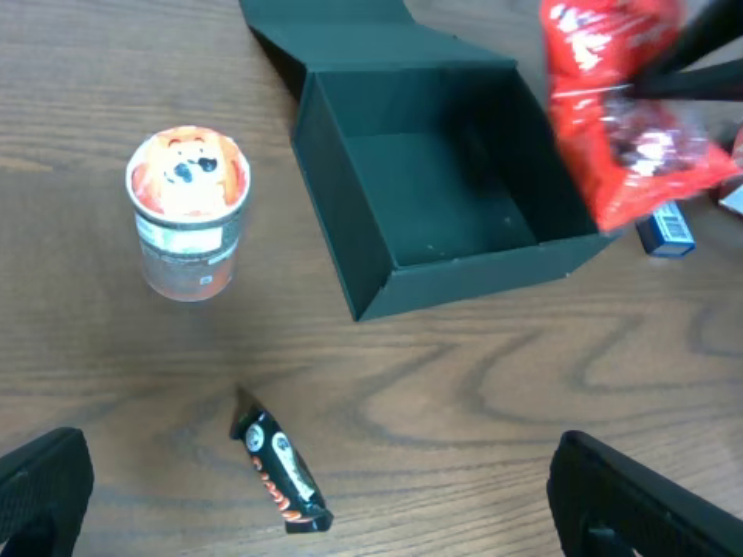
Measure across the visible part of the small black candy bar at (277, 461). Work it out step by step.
Physical span ≈ 2.5 cm
Edges: (259, 472), (296, 450)
Span in the image = √((296 - 259)² + (472 - 450)²) = 43 px
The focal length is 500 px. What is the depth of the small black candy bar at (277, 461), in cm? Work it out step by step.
Distance = focal length · physical span / span in the image = 500 · 2.5 / 43 = 29.1 cm
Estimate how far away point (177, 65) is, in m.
0.464
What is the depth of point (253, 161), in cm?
43.0
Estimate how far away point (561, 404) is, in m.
0.384
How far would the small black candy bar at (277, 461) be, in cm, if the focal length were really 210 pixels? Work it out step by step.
Distance = focal length · physical span / span in the image = 210 · 2.5 / 43 = 12.2 cm
